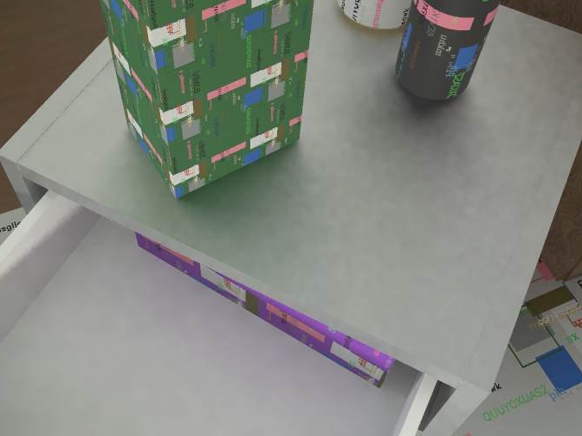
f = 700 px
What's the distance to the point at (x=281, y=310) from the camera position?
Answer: approximately 47.0 centimetres
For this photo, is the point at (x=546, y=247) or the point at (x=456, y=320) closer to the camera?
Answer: the point at (x=456, y=320)
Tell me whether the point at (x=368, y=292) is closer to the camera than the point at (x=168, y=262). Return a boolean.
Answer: true
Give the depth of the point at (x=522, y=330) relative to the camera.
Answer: approximately 75.5 centimetres
